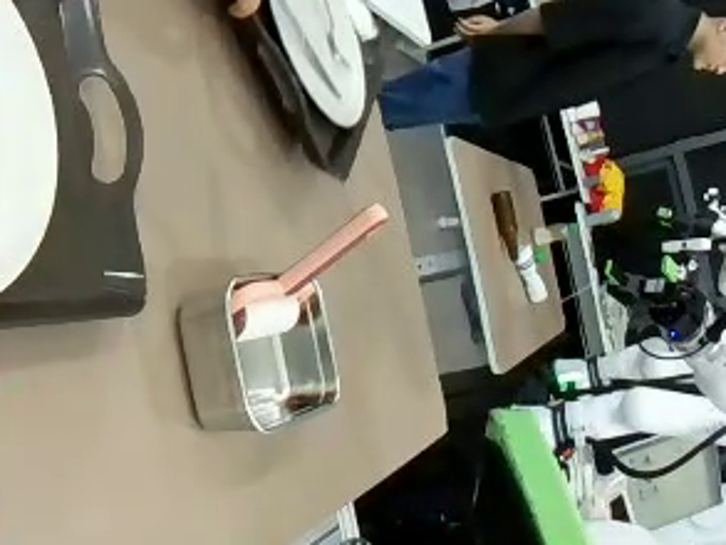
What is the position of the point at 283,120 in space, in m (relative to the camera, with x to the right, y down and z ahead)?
(-0.086, -0.168, 0.985)

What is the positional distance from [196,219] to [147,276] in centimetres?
10.2

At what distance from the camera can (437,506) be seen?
7.620 ft

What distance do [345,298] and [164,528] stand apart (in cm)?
45.7

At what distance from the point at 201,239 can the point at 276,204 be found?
165mm

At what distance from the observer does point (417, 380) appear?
1222 millimetres

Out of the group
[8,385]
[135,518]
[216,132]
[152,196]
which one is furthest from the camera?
[216,132]

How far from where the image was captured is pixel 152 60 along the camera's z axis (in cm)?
75.2

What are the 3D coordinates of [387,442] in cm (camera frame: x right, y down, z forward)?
(3.3, 20.3, 107.3)

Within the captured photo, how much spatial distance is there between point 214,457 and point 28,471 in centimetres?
21.8

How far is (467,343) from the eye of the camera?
2.342 metres

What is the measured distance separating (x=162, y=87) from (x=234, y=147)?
0.385 feet

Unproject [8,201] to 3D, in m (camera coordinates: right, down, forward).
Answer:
(-0.216, -0.042, 0.521)

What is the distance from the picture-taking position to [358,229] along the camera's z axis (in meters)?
0.735

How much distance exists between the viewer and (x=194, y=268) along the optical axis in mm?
747

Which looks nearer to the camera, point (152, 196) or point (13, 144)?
point (13, 144)

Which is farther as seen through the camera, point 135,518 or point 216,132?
point 216,132

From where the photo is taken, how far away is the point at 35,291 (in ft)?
1.808

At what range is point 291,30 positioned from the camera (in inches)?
36.05

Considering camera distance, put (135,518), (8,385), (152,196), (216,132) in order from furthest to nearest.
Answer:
(216,132) > (152,196) > (135,518) > (8,385)

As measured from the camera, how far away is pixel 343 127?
1.042m

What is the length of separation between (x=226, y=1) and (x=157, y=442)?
49.1cm

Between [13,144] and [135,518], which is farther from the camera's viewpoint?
[135,518]
